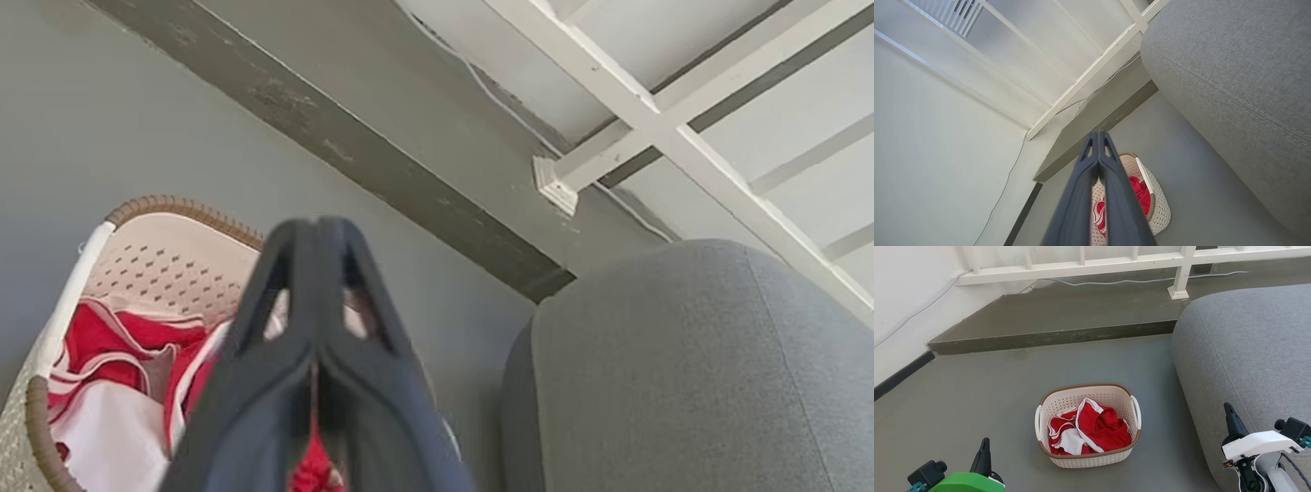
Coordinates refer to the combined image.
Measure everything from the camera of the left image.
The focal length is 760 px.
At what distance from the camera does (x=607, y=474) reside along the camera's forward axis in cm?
65.1

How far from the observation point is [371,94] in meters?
0.88

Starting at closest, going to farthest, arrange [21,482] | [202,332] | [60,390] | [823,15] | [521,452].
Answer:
[21,482] < [60,390] < [202,332] < [521,452] < [823,15]

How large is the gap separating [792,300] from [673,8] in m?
0.51

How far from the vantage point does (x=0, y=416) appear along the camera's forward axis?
462 millimetres

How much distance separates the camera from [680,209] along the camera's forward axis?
136.3cm

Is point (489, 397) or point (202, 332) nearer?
point (202, 332)

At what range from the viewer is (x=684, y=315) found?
2.272 ft

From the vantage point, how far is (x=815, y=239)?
123.9 centimetres

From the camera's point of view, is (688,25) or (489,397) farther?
(688,25)

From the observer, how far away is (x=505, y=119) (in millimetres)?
1133

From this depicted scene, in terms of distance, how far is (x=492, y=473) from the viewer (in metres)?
0.81

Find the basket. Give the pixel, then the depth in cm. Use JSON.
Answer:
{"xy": [41, 483], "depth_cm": 36.1}

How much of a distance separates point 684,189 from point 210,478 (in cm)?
134.5

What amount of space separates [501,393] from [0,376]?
0.52 m

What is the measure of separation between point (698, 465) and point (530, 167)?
57.4cm

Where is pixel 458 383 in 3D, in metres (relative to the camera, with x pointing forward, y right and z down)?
(0.846, 0.020, 0.147)

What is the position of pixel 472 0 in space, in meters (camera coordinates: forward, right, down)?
(1.103, 0.050, -0.357)
